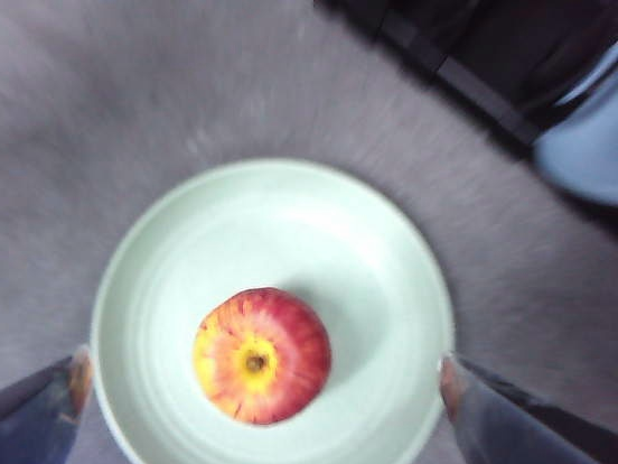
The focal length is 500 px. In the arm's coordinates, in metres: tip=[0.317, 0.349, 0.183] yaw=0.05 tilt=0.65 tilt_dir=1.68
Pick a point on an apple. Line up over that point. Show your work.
Apple: pixel (263, 354)
Spot straight below the gripper: (276, 384)
Gap right in the image ≈ -0.006 m
Gap up in the image ≈ 0.013 m
Image right, in the arm's axes = (cos(yaw), sin(yaw)) = (cos(0.05), sin(0.05)) = (0.999, 0.050)
Image up, in the arm's axes = (-sin(yaw), cos(yaw)) = (-0.050, 0.999)
Move = gap right * image right + gap up * image up = -0.006 * (0.999, 0.050) + 0.013 * (-0.050, 0.999) = (-0.007, 0.013) m
Goal = tip + move = (0.317, 0.349) + (-0.007, 0.013) = (0.310, 0.362) m
Length of the move = sqrt((-0.007)^2 + 0.013^2) = 0.015 m
Already lined up (within 0.02 m)? 0.015 < 0.02, so yes
